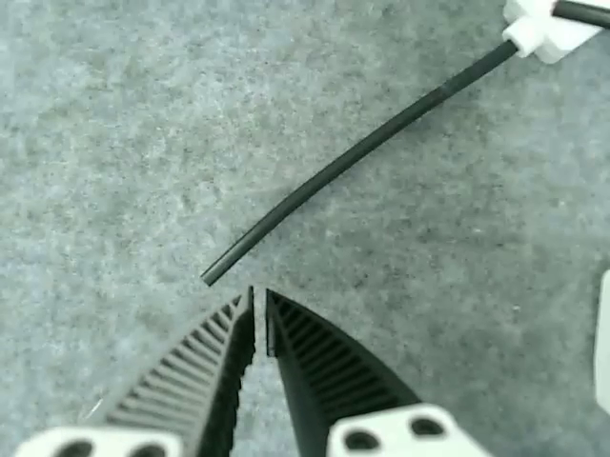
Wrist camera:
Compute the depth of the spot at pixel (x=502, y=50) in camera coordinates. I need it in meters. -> 0.145 meters
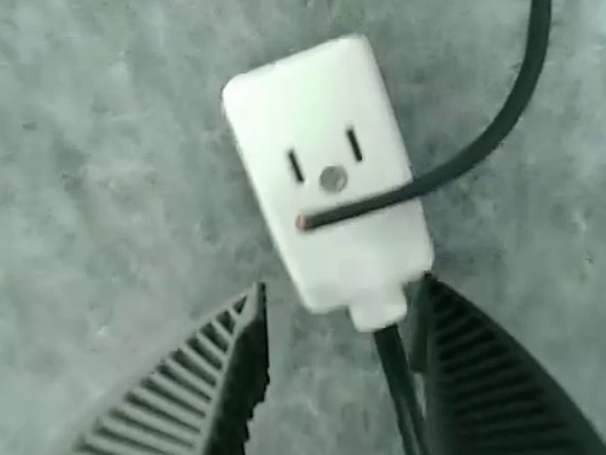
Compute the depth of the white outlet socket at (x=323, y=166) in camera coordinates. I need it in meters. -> 0.127 meters
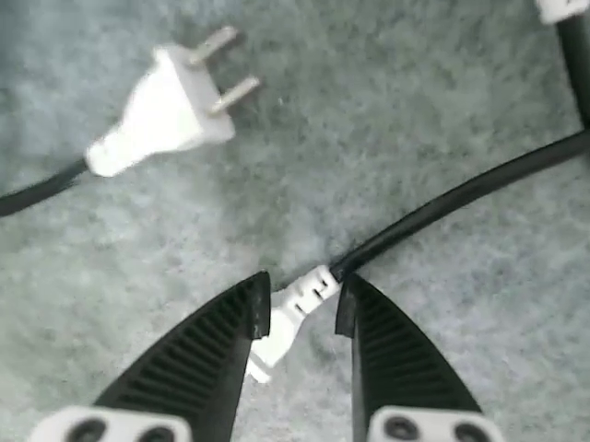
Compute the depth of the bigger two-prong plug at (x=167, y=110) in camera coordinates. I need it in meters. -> 0.099 meters
